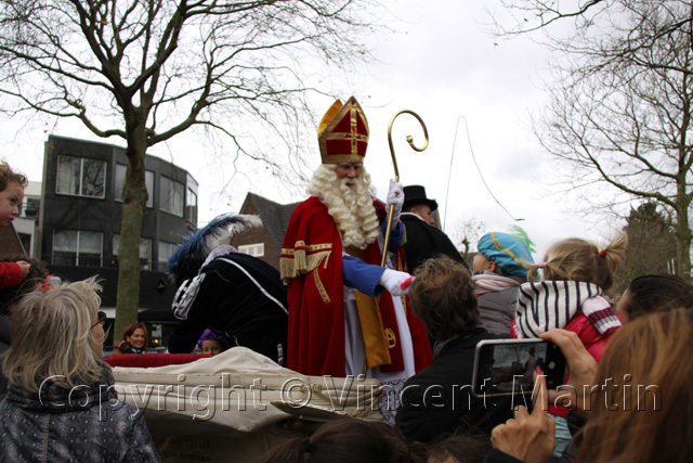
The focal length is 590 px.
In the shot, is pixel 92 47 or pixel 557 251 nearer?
pixel 557 251

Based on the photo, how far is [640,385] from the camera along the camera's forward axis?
0.93 m

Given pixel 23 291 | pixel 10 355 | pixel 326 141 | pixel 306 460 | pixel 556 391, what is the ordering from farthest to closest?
pixel 326 141
pixel 23 291
pixel 10 355
pixel 556 391
pixel 306 460

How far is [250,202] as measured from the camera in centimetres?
3341

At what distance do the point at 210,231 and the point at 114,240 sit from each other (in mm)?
24985

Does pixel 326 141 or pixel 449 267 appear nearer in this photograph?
pixel 449 267

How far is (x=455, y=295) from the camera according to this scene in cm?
213

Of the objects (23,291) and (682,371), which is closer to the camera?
(682,371)

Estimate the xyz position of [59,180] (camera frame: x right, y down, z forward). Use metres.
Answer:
(-12.61, -2.23, 26.03)

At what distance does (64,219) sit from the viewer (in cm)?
2606

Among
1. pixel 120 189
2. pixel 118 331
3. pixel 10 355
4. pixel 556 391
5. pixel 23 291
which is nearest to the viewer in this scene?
pixel 556 391

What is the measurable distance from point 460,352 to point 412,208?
2.97 meters

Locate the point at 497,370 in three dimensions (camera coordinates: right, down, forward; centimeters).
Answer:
(39, 36, 153)

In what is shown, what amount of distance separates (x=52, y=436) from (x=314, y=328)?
1496 mm

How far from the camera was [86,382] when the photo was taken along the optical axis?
2.06 m

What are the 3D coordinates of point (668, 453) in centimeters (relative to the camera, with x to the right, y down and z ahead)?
(47, 33, 87)

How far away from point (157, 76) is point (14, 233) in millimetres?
12692

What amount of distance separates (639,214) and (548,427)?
1901cm

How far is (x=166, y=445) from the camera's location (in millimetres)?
2568

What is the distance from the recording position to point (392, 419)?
3014 millimetres

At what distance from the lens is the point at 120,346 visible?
671cm

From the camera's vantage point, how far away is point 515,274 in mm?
3291

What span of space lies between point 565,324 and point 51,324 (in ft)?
5.91
